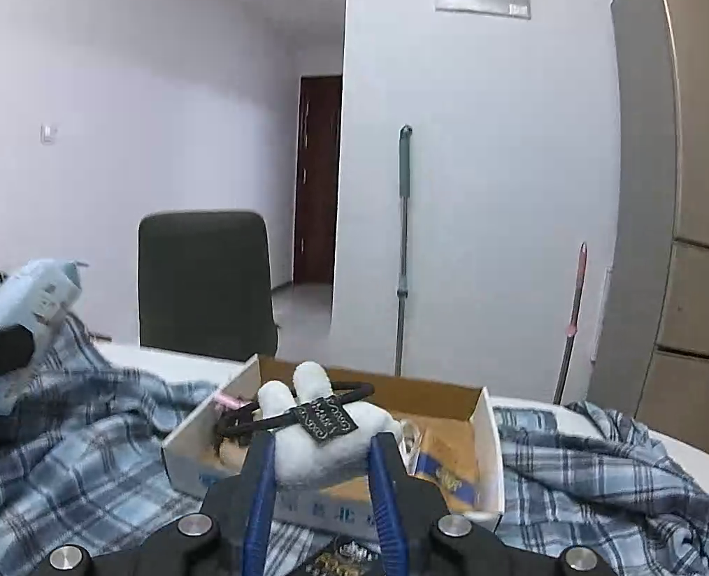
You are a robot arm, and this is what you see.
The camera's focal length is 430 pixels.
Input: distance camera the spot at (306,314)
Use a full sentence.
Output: The spot at (306,314) has a depth from the camera of 11.5 feet.
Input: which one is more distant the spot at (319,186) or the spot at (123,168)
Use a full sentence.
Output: Out of the spot at (319,186) and the spot at (123,168), the one further from the camera is the spot at (319,186).
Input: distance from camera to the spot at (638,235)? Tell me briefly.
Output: The depth at the spot at (638,235) is 3.3 feet.
